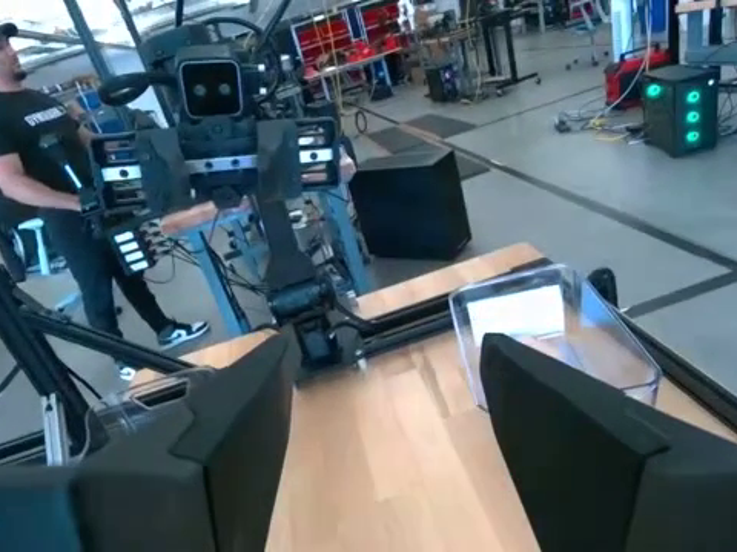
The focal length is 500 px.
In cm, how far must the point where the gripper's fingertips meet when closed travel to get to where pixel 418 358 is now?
59.7

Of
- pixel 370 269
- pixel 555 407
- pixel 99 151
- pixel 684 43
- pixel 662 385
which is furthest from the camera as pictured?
pixel 684 43

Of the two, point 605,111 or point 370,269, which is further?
point 605,111

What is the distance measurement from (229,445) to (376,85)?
6.157 metres

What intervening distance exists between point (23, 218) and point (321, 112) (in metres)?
3.345

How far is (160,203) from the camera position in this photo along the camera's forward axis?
36.3cm

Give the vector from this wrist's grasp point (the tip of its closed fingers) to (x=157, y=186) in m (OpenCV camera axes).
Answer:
(-0.164, -0.085, 0.251)

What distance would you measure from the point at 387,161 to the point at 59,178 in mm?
1656

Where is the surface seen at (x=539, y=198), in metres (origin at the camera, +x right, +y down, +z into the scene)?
(1.112, -0.507, 3.263)

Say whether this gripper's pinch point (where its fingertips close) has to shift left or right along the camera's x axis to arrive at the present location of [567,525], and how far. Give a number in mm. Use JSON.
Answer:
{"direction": "right", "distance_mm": 24}

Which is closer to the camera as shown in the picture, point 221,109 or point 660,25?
point 221,109

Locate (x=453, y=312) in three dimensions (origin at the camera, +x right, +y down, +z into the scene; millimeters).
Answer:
(102, 43, 600)

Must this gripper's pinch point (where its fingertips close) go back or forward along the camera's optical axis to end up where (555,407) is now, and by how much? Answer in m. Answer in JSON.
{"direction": "back", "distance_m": 0.032}

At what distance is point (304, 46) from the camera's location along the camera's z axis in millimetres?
5208

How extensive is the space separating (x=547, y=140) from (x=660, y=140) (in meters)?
1.008

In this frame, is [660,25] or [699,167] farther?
[660,25]

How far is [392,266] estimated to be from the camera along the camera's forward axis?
9.502 ft

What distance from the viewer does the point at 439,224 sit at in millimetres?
2719

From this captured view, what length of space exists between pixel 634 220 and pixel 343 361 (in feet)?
8.106

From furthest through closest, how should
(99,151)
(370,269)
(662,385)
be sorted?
(370,269) > (662,385) > (99,151)

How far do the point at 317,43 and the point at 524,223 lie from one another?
11.161ft

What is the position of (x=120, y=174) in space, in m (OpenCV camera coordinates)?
(-0.191, -0.079, 0.369)

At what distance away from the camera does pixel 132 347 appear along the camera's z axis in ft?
2.162

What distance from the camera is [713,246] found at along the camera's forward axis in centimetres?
226.1

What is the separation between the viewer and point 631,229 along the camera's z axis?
102.24 inches

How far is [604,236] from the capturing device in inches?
101.90

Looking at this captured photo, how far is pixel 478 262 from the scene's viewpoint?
88.9 centimetres
